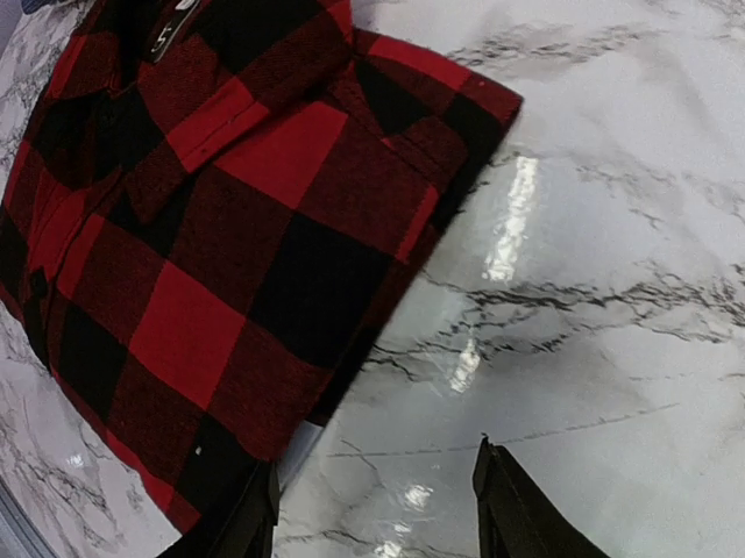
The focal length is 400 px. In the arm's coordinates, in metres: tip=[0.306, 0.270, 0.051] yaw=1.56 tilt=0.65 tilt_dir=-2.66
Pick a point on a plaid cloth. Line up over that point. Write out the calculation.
Plaid cloth: pixel (226, 208)
Spot straight below the gripper: (405, 436)
Gap right in the image ≈ -0.051 m
Gap up in the image ≈ 0.077 m
Image right, in the arm's axes = (cos(yaw), sin(yaw)) = (cos(1.56), sin(1.56)) = (0.011, 1.000)
Image up, in the arm's axes = (-sin(yaw), cos(yaw)) = (-1.000, 0.011)
Move = gap right × image right + gap up × image up = -0.051 × (0.011, 1.000) + 0.077 × (-1.000, 0.011) = (-0.078, -0.050) m
New position = tip + move = (0.306, 0.270) + (-0.078, -0.050) = (0.228, 0.220) m
Length of the move = √((-0.078)² + (-0.050)²) = 0.093 m
Lined up already (within 0.02 m)? 0.093 ≥ 0.02, so no
